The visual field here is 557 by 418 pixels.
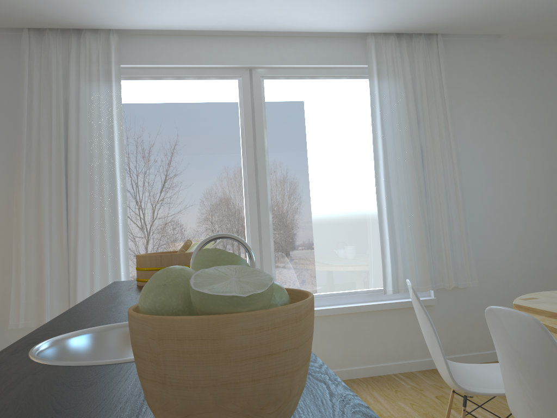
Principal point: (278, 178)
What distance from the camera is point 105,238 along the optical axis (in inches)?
133

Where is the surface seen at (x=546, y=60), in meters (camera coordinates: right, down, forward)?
(2.39, -1.05, 4.29)

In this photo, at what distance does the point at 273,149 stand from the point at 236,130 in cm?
33

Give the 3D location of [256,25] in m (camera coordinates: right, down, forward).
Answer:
(-0.17, -1.16, 3.64)

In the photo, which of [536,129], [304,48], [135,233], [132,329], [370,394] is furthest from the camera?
[536,129]

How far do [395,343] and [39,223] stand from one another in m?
2.77

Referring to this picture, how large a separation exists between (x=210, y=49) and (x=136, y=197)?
4.18ft

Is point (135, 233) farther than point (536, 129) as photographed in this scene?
No

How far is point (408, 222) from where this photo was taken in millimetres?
3771

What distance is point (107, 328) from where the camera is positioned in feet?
3.92

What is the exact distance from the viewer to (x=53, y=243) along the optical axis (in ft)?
10.9

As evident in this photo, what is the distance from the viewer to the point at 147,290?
512 mm

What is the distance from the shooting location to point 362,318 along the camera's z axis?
3732 millimetres

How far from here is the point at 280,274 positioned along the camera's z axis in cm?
375

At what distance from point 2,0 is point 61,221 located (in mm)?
1473

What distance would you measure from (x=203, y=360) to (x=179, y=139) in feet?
11.1

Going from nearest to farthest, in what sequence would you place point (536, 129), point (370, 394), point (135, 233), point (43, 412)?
point (43, 412), point (370, 394), point (135, 233), point (536, 129)

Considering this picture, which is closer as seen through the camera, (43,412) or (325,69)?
(43,412)

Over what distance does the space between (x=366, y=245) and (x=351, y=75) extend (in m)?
1.41

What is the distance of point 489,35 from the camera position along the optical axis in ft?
13.8

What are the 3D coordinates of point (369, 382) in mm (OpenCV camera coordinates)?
(670, 1502, 3543)

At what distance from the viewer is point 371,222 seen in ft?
12.9

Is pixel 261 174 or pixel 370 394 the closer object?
pixel 370 394
